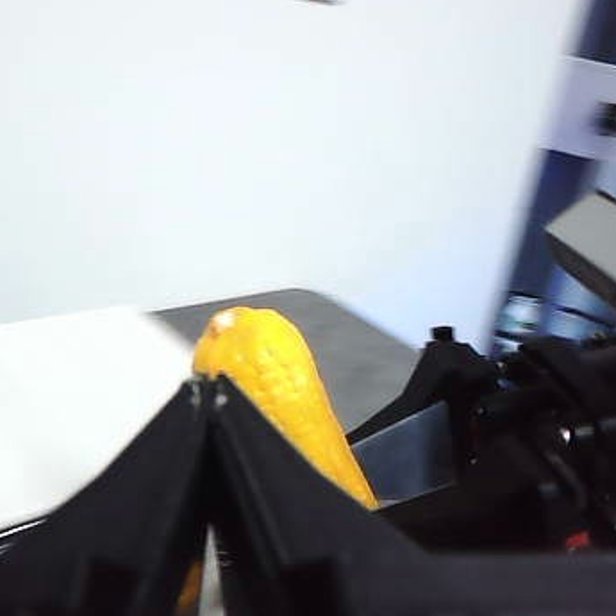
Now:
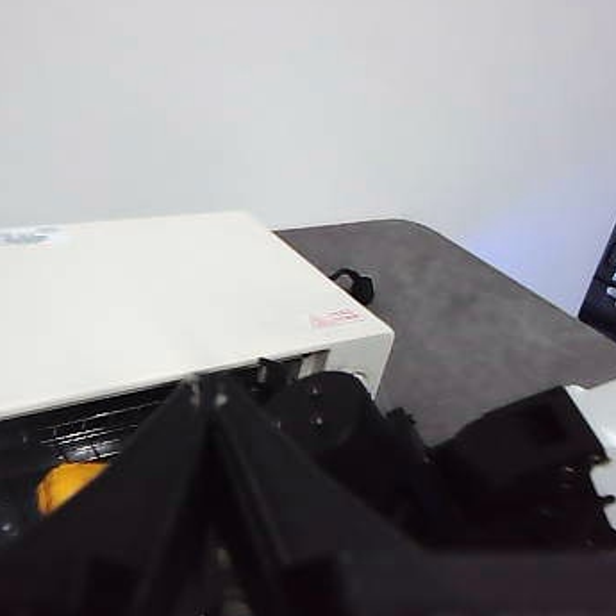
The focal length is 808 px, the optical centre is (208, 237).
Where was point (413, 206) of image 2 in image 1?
[308, 276]
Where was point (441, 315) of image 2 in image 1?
[340, 386]
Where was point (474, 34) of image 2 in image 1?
[349, 107]
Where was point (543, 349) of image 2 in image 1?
hidden
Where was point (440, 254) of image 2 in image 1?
[335, 322]
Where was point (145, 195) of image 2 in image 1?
[31, 286]
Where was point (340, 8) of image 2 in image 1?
[217, 88]
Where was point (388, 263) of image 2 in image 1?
hidden
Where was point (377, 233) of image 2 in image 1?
[273, 305]
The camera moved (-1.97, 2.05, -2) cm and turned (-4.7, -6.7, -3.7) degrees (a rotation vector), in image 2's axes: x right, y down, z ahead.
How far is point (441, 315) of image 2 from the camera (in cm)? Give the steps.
Same point in image 1: (340, 386)
Lens distortion: small
Corrected for the turn = (340, 386) rotated by (4.7, 6.7, 3.7) degrees = (429, 333)
Parallax in y = 333 - 315 = 18 px
Pixels from centre = 333 - 237 = 96 px
Depth = (focal length × move down - pixels from centre × move ahead) / parallax = (808 × 2.05 - 96 × (-2)) / 18 = (1656.4 - (-192)) / 18 = 1848.4 / 18 = 102.7 cm
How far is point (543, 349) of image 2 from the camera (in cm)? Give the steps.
Same point in image 1: hidden, so can't triangulate
Estimated depth ≈ 101.7 cm
